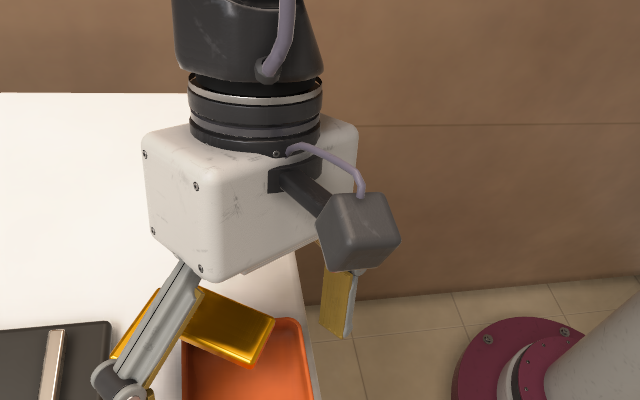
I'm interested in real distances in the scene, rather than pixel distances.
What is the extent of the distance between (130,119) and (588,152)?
88.9 cm

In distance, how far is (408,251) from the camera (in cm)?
117.3

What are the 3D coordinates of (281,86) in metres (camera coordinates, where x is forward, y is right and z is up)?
(0.217, -0.016, 0.049)

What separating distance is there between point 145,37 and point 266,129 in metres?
0.509

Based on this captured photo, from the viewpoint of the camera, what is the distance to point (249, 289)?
1.250 ft

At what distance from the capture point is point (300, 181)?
22.2 centimetres

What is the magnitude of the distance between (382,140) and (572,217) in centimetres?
59.5

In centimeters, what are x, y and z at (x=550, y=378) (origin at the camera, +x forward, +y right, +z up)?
(106.4, 48.4, -37.4)

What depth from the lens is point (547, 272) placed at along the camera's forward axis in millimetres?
1390

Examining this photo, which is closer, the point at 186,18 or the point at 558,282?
the point at 186,18

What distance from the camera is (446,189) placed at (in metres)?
1.018

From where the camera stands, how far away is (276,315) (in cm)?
37.0

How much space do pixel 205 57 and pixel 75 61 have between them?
0.546 metres

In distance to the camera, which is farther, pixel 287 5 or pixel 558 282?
pixel 558 282

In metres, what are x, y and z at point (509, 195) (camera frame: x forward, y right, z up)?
(1.074, 0.401, 0.010)

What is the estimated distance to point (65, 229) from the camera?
0.392 metres

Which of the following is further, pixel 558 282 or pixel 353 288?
pixel 558 282

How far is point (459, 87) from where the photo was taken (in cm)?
81.6

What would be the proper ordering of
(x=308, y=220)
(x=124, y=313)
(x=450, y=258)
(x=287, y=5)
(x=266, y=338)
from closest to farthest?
(x=287, y=5), (x=308, y=220), (x=266, y=338), (x=124, y=313), (x=450, y=258)

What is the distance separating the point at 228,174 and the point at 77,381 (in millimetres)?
190

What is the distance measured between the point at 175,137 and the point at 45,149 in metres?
0.271

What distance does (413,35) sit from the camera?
0.725 m

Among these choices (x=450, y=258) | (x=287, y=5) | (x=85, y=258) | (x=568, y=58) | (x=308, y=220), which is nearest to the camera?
(x=287, y=5)
